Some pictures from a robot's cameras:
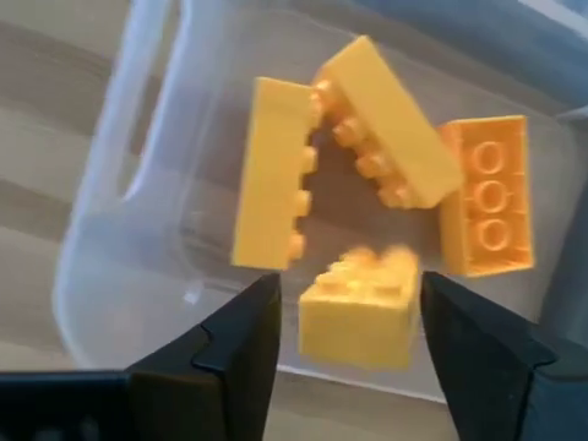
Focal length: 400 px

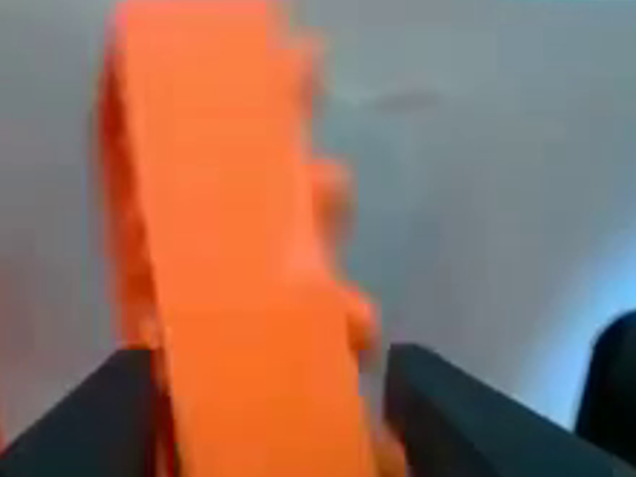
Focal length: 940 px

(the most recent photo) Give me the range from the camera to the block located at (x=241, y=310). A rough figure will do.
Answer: 10 cm
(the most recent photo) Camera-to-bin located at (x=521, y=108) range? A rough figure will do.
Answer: 17 cm
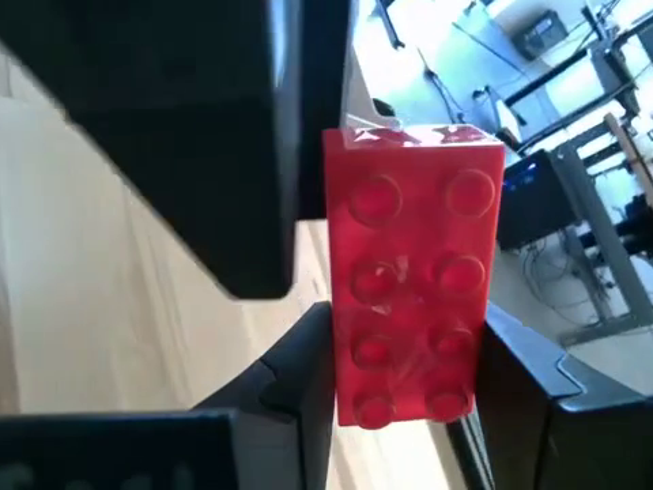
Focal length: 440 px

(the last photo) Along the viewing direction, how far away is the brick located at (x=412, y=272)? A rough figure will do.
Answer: 8 cm
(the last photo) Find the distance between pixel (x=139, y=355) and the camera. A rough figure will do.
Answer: 26 cm
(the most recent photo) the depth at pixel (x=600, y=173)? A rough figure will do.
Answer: 274 cm
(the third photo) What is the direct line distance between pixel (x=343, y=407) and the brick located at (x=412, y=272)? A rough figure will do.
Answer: 4 cm
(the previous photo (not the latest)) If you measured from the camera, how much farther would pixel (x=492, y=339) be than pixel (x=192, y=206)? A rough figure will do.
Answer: 9 cm
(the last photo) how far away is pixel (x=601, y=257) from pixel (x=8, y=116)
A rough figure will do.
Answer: 322 cm
